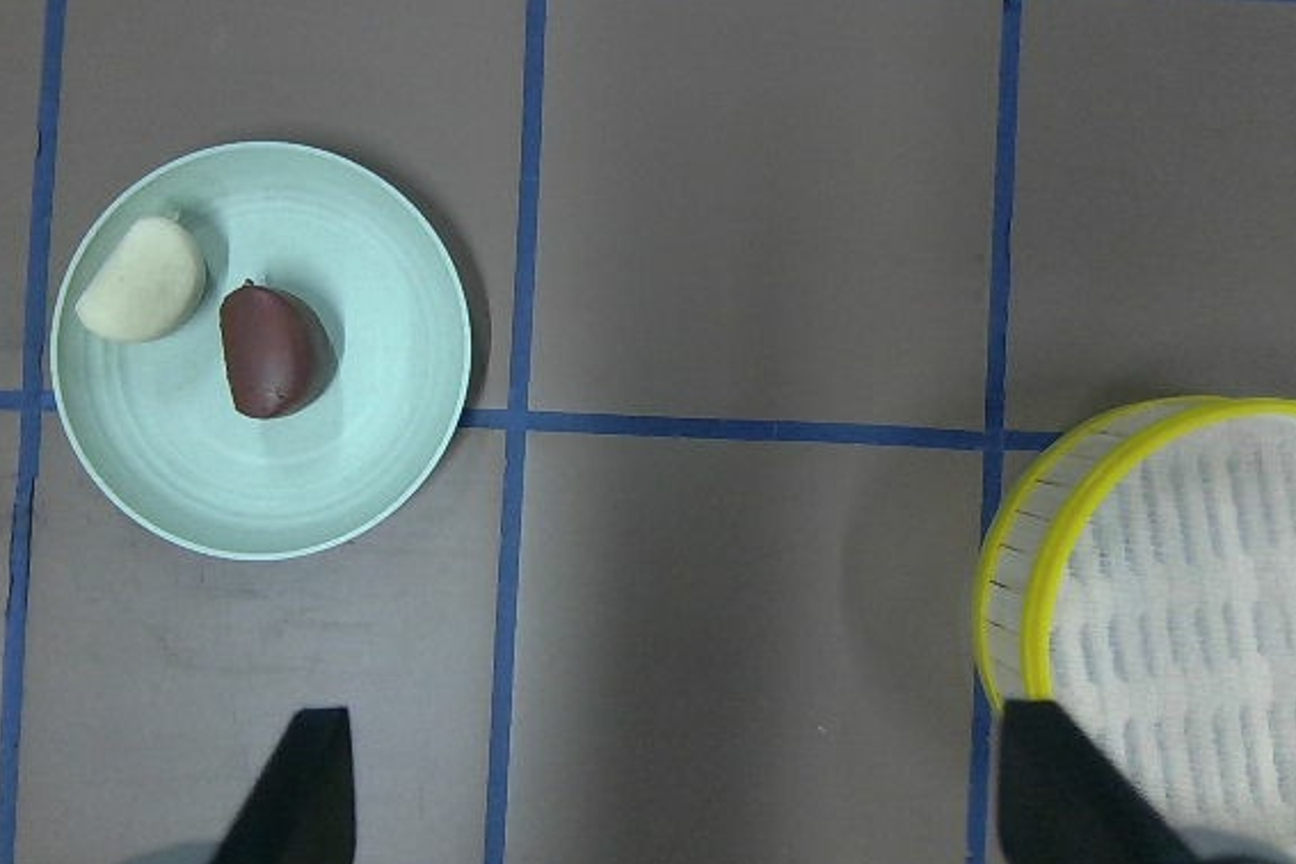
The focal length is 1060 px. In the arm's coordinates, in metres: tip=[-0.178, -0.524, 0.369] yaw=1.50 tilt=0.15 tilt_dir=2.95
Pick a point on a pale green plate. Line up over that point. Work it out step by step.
Pale green plate: pixel (289, 218)
Going straight down, the gripper lands at: (599, 491)
Error right in the picture ≈ -0.155 m
Error up in the picture ≈ 0.139 m
Picture right, in the arm's axes = (cos(yaw), sin(yaw)) = (cos(1.50), sin(1.50)) = (0.071, 0.997)
Picture up, in the arm's axes = (-sin(yaw), cos(yaw)) = (-0.997, 0.071)
Move = error right × picture right + error up × picture up = -0.155 × (0.071, 0.997) + 0.139 × (-0.997, 0.071) = (-0.150, -0.145) m
Target = tip + move = (-0.178, -0.524) + (-0.150, -0.145) = (-0.328, -0.669) m
Length of the move = √((-0.150)² + (-0.145)²) = 0.209 m
Lined up to begin with (within 0.02 m)? 0.209 ≥ 0.02, so no
